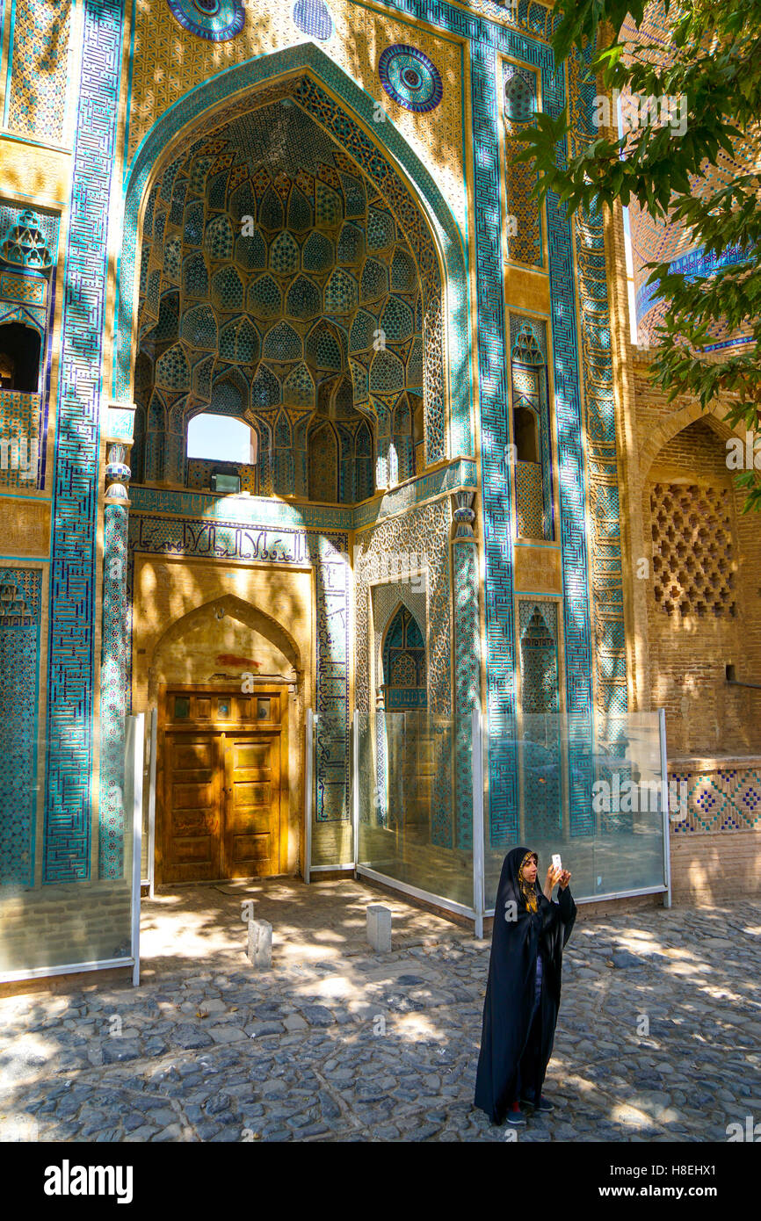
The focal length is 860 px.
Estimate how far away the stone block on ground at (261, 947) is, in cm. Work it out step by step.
Opposite edges: (261, 919), (261, 968)
Actual span: about 38.0 cm
Apparent span = 968 - 919 = 49 px
Distance = focal length * actual span / apparent span = 860 * 38.0 / 49 = 666.9 cm
